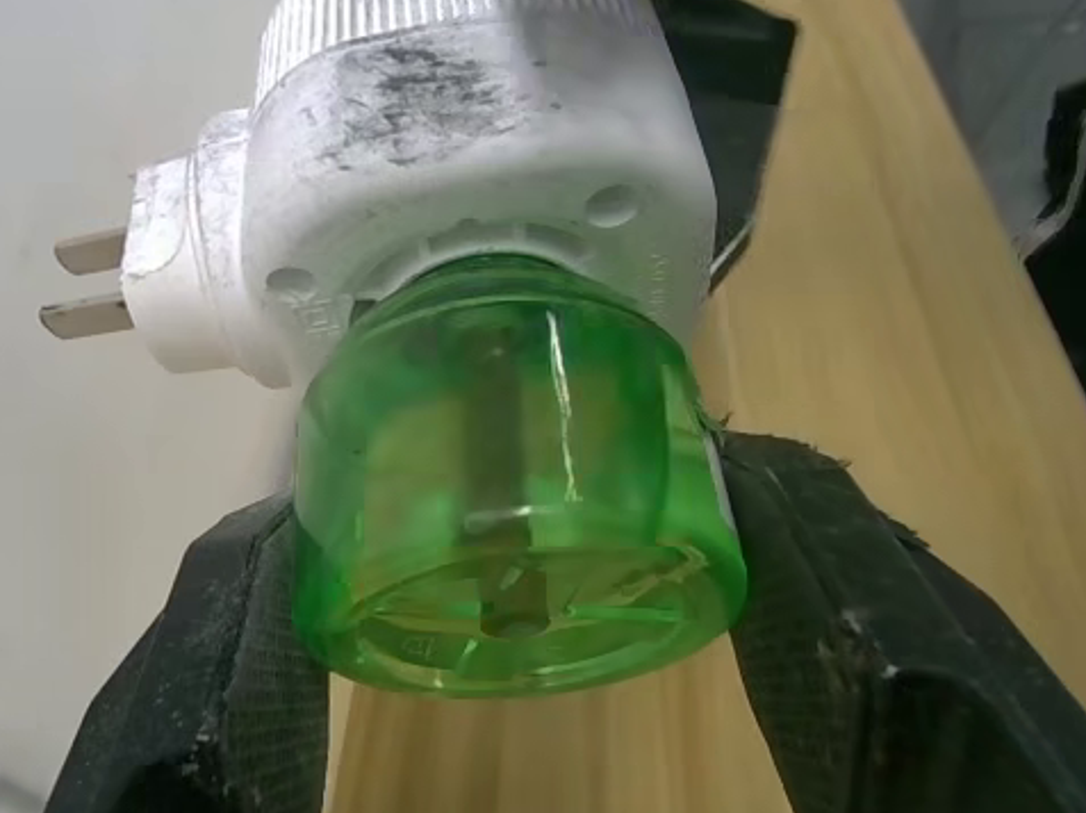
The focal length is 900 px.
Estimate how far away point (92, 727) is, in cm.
6.8
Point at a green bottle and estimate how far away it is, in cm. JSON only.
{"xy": [515, 529], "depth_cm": 7.3}
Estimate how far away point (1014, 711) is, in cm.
6.1
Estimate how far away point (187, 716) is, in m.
0.07
